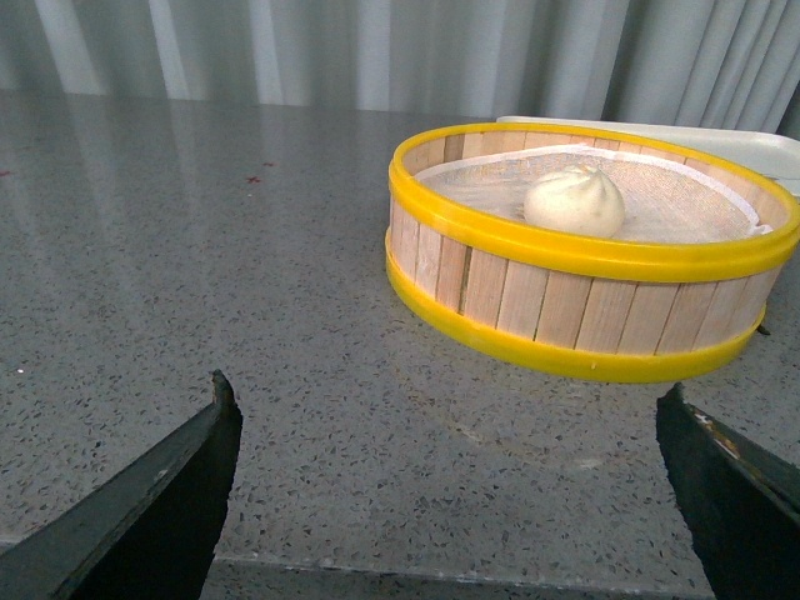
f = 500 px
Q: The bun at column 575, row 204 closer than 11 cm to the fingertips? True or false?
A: False
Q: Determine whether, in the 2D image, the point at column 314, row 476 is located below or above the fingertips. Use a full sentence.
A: In the 2D image, the point at column 314, row 476 is below the fingertips.
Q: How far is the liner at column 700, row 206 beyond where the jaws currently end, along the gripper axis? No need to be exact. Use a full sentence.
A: Counting only the direction the gripper points, the liner at column 700, row 206 is ahead of the jaw tips by 10 in.
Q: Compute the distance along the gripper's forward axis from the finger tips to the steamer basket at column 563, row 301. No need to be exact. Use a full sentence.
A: For the fingertips to be even with the steamer basket at column 563, row 301, the arm must advance 4 in.
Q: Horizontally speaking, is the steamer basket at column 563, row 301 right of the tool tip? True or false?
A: True
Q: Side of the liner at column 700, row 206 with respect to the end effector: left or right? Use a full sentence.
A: The liner at column 700, row 206 is positioned to the gripper's right.
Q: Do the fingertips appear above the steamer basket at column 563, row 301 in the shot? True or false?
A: False.
